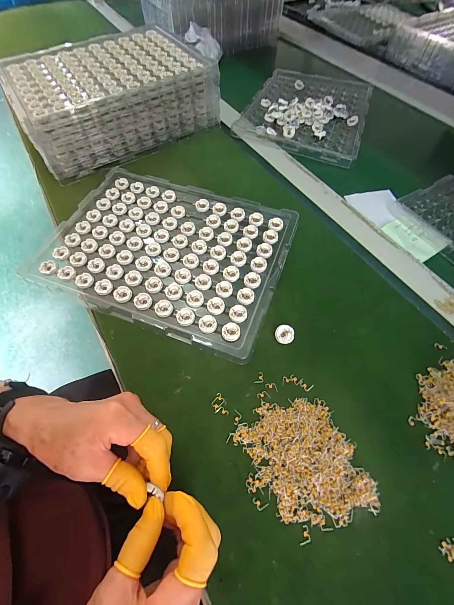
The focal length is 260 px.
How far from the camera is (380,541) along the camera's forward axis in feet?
0.79

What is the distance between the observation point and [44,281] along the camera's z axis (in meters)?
0.37

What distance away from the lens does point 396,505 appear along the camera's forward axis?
25.2 cm

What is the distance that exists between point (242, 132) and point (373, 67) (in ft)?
1.90

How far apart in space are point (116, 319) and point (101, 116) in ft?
1.16

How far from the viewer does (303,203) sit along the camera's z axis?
454 mm

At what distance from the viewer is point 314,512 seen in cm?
25.0

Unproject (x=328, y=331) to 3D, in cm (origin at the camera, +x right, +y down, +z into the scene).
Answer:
(13.1, 3.7, 34.0)

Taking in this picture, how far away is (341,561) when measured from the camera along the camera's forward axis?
9.20 inches

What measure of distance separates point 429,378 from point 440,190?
1.214 ft

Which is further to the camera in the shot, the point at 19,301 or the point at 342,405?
the point at 19,301

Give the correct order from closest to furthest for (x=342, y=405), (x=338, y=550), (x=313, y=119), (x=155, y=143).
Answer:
1. (x=338, y=550)
2. (x=342, y=405)
3. (x=155, y=143)
4. (x=313, y=119)

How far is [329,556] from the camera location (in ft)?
0.77

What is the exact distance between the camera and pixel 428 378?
0.30 meters

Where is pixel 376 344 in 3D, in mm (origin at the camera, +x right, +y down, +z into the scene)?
(187, 52, 329)

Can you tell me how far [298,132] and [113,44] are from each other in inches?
15.97

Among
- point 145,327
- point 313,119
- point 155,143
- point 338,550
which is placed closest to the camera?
point 338,550

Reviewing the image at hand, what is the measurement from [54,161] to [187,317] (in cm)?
38.0

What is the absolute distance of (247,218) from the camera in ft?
1.39

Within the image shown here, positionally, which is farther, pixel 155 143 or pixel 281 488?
pixel 155 143

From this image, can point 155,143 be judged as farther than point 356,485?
Yes

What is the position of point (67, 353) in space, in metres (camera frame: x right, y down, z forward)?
(-0.643, 0.204, 1.060)

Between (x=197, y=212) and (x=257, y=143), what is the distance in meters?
0.22
